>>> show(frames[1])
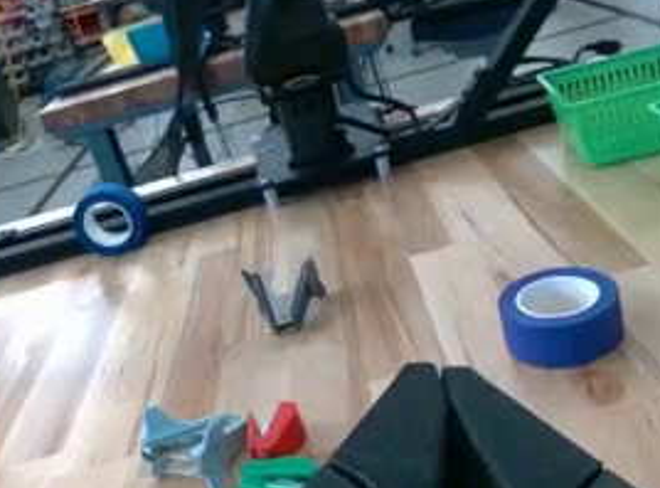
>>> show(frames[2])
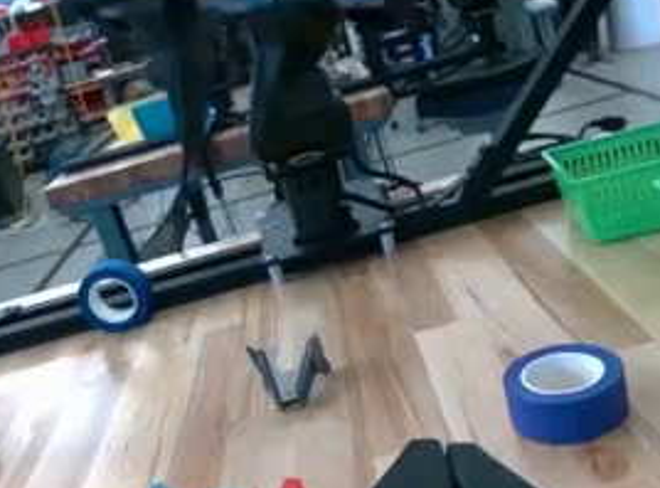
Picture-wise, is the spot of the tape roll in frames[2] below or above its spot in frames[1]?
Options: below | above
below
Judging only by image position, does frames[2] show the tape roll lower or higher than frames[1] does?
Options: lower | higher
lower
